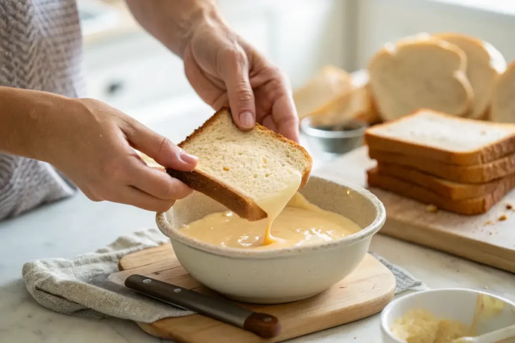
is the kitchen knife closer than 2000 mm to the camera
Yes
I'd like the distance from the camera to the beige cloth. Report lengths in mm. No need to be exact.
859 mm
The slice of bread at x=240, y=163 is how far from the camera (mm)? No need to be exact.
901 mm
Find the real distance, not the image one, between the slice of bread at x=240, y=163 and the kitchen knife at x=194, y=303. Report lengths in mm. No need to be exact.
134 mm
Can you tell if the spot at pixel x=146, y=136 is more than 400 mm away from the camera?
Yes
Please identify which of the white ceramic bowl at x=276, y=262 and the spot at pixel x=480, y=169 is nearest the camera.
The white ceramic bowl at x=276, y=262
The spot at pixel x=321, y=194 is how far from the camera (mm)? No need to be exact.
964 mm
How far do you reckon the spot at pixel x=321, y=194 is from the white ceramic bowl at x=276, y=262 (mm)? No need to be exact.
165 mm
